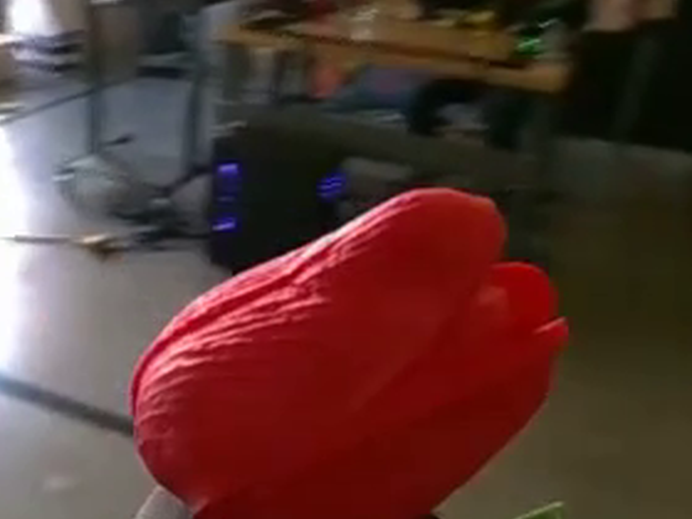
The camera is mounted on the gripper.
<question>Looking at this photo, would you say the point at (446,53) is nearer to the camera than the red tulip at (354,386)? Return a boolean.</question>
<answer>false</answer>
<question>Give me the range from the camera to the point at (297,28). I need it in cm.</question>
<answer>315.9</answer>
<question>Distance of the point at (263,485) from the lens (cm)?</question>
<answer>8.1</answer>
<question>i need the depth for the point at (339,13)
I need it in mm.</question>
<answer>3355</answer>
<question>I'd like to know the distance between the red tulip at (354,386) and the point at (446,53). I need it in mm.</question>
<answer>2875</answer>
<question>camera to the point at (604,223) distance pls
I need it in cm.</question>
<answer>408.8</answer>
